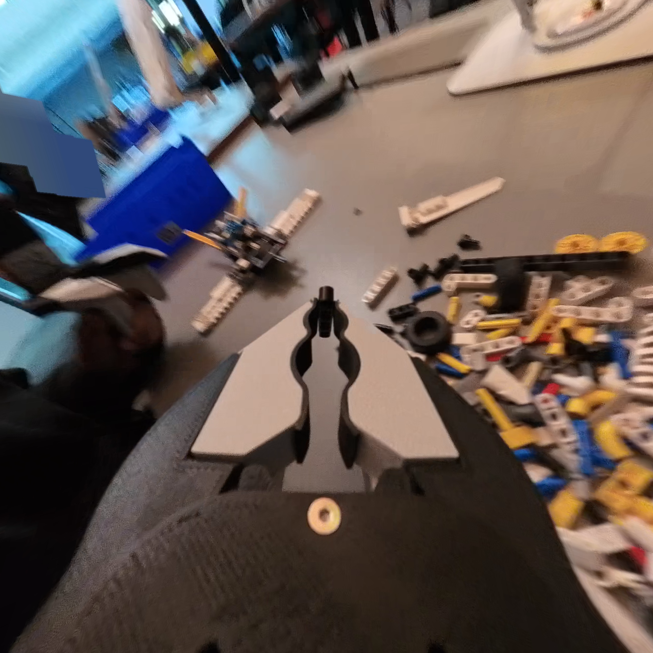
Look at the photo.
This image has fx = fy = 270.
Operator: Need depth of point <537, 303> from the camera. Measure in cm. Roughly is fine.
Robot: 17
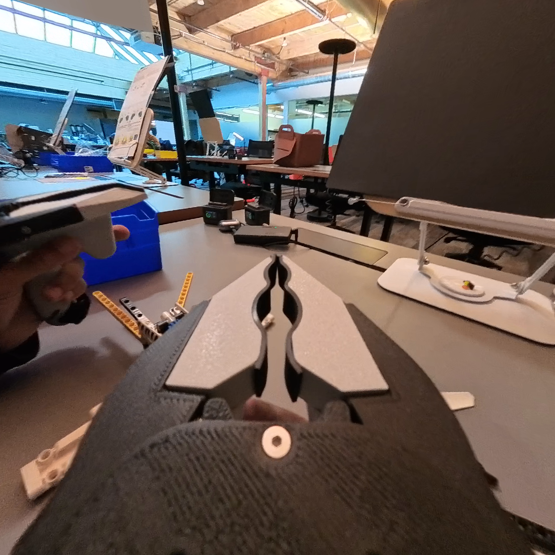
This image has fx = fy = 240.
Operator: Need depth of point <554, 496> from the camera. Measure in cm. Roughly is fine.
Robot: 16
